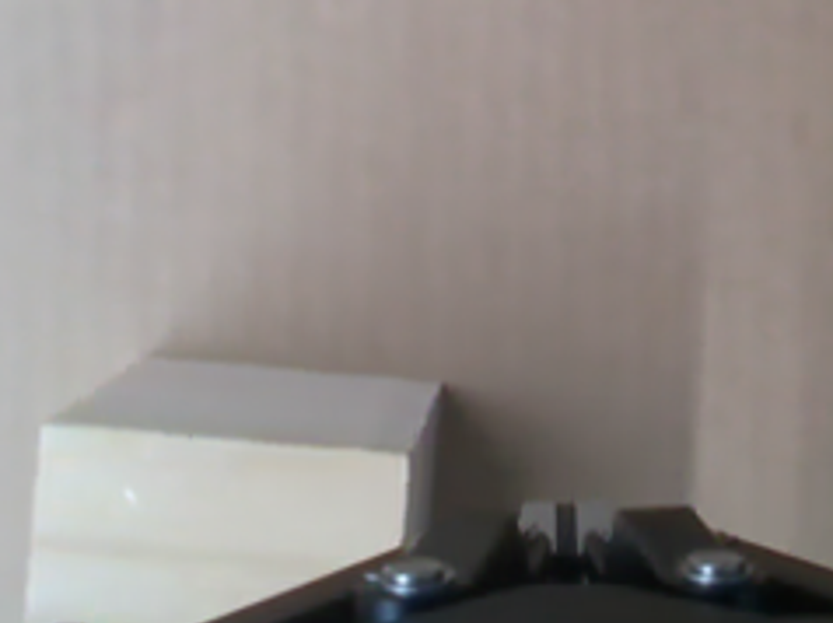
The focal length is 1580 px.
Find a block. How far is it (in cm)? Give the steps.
Location: (236, 495)
Endpoints: (37, 489), (407, 514)
Apparent size = sqrt((407 - 37)**2 + (514 - 489)**2) = 371 px
Real size ~ 6.0 cm
Distance = focal length * real size / apparent size = 1580 * 6.0 / 371 = 25.6 cm
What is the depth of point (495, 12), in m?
0.319
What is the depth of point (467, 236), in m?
0.318
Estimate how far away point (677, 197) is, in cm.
31.9
